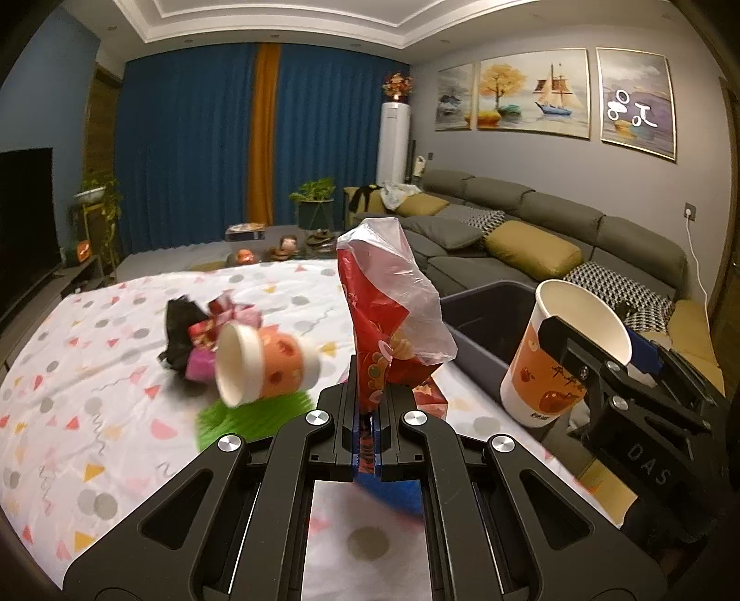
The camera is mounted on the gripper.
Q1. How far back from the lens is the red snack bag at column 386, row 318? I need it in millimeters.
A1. In camera coordinates, the red snack bag at column 386, row 318 has a depth of 96 millimeters.

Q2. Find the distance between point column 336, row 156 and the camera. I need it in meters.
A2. Seen from the camera, point column 336, row 156 lies at a depth of 3.005 meters.

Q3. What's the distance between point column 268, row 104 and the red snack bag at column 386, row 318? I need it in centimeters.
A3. The direct distance between point column 268, row 104 and the red snack bag at column 386, row 318 works out to 328.4 centimeters.

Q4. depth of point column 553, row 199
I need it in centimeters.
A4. The camera is separated from point column 553, row 199 by 152.8 centimeters.

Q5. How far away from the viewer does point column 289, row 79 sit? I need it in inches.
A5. The distance between the lens and point column 289, row 79 is 92.8 inches.

